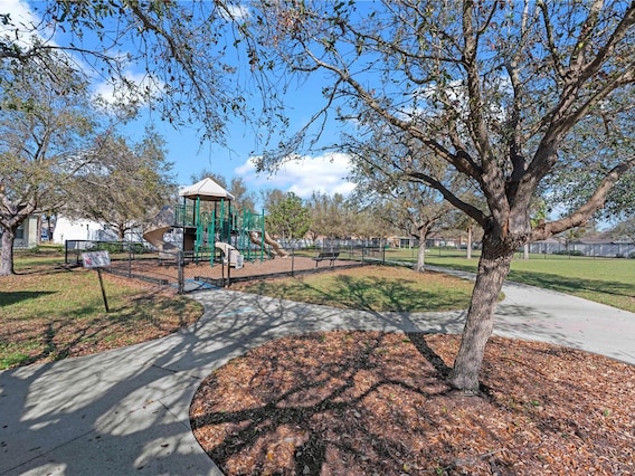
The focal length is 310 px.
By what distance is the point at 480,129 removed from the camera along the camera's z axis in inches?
136

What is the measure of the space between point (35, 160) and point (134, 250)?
17599mm

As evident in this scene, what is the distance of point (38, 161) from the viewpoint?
33.8ft

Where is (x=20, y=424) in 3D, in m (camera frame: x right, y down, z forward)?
(-2.74, 1.72, 2.76)

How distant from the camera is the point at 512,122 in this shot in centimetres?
401

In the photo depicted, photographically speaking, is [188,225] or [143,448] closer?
[143,448]

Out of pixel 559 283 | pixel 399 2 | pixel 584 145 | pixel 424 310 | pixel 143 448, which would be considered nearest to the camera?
pixel 143 448

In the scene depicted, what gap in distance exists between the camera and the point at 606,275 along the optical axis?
20.2 metres

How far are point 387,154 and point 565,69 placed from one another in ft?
7.24

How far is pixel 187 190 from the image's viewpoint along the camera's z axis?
15870mm

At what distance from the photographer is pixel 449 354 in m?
4.93

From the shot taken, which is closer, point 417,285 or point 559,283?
point 417,285

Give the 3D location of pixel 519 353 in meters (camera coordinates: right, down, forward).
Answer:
(3.22, 1.86, 5.16)

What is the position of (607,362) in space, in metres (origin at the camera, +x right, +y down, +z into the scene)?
(4.48, 1.93, 5.05)

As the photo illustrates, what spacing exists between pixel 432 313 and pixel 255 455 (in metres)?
6.39

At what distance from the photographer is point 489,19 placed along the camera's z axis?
122 inches

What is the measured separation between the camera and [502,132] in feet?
12.0

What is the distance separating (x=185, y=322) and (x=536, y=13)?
7.19 m

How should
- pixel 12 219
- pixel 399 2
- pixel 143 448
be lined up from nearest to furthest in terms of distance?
pixel 143 448 < pixel 399 2 < pixel 12 219

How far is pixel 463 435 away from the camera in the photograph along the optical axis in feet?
9.53

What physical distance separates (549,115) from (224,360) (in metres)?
5.05

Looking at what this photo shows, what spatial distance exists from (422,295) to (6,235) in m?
15.2
